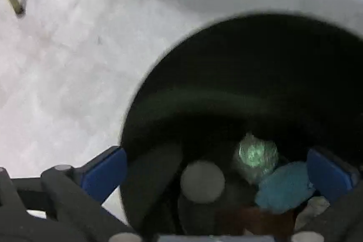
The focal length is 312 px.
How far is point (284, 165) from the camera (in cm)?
40.4
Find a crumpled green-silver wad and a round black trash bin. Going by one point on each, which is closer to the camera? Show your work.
Crumpled green-silver wad: at (256, 155), depth ≈ 39.6 cm
Round black trash bin: at (262, 61), depth ≈ 28.8 cm
Comparison: 28.8 < 39.6
Closer to the camera: round black trash bin
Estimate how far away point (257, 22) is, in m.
0.236
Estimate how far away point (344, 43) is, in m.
0.236
